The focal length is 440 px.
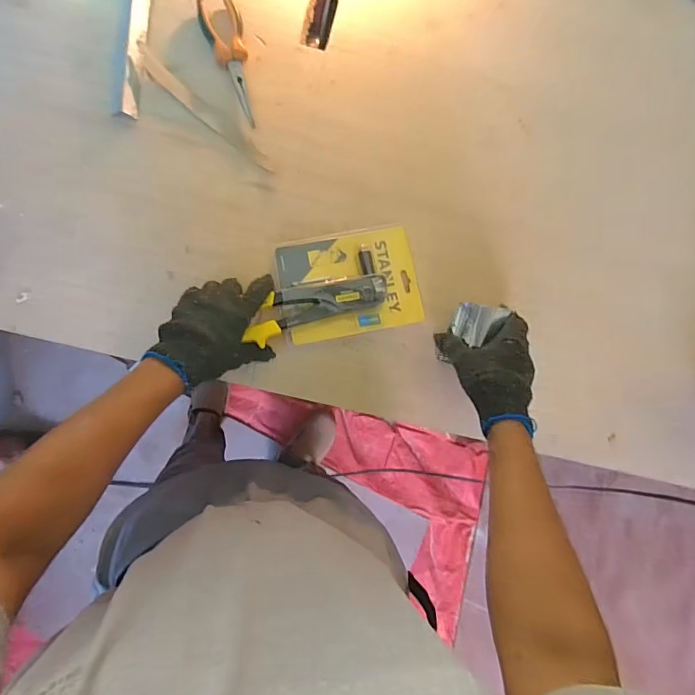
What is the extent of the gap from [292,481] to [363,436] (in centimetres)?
74.8

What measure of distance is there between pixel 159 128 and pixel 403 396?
48.4cm

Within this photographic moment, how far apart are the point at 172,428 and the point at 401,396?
88.7cm

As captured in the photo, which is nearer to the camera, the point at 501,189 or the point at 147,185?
the point at 147,185

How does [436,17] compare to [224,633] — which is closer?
[224,633]

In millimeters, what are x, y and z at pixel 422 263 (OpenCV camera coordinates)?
(100, -120, 620)

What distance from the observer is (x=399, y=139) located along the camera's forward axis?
617 mm

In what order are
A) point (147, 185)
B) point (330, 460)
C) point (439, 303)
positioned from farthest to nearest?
point (330, 460) > point (439, 303) > point (147, 185)

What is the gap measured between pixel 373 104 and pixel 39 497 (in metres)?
0.60

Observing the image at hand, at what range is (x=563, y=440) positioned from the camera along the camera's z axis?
2.189ft

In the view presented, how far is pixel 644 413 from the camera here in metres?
0.67

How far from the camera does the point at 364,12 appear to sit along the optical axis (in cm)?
61.2

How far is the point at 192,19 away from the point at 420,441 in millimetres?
1217

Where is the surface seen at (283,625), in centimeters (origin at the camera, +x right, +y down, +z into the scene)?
(-3.8, 15.5, 26.6)

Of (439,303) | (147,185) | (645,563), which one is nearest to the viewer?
(147,185)

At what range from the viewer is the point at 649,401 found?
0.67 m

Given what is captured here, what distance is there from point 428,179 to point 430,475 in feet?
3.13

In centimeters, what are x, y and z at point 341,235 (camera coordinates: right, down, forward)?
(-1.0, -15.5, 59.5)

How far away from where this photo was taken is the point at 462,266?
0.62 meters

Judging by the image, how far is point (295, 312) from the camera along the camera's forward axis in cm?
55.1

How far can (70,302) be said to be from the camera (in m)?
0.51

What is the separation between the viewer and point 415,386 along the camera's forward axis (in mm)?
617

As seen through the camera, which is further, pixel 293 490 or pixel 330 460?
pixel 330 460
